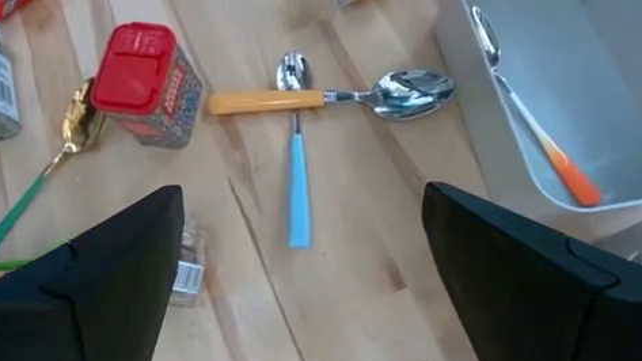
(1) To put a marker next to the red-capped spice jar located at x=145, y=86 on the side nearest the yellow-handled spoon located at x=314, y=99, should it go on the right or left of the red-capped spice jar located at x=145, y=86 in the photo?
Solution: Right.
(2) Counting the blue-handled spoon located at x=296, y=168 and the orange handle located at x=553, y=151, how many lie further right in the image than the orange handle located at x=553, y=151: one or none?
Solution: None.
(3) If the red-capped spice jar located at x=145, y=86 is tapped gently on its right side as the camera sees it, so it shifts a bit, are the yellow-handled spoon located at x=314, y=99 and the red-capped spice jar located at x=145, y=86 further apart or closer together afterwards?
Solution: Further apart.
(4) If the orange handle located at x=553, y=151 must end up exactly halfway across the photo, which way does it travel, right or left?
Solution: Left.
